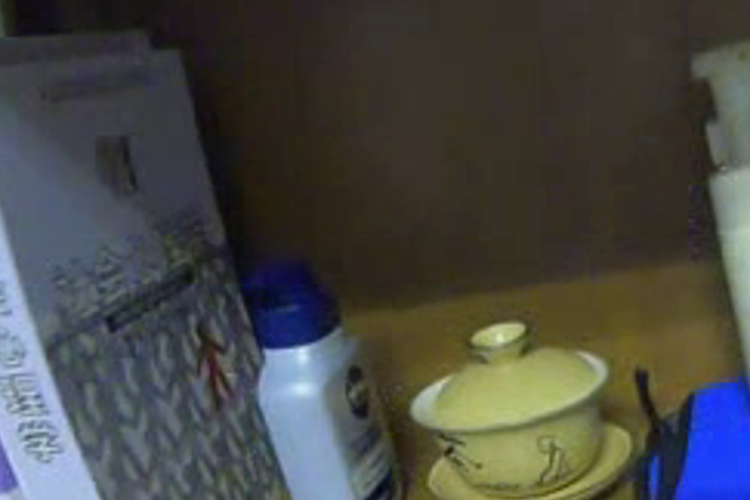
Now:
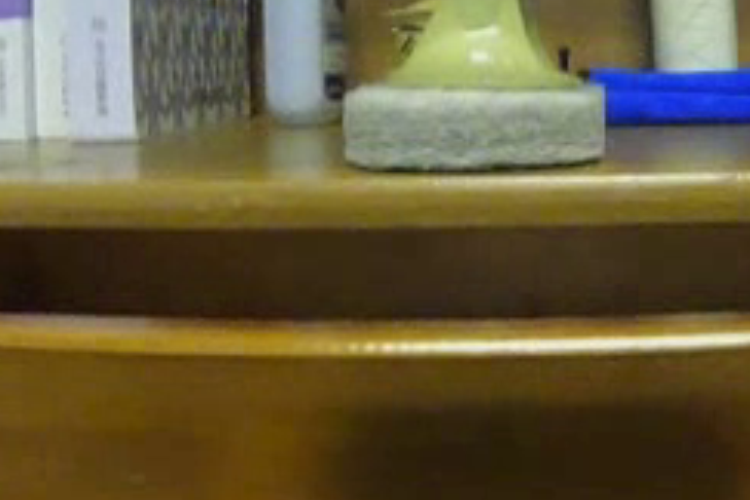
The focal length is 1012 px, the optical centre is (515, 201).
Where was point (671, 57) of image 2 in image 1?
out of view
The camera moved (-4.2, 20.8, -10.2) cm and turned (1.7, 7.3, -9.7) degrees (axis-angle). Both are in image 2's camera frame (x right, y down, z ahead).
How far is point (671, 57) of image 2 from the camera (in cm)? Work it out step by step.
Match in image 1: out of view, so can't triangulate
Estimated depth: about 53.0 cm
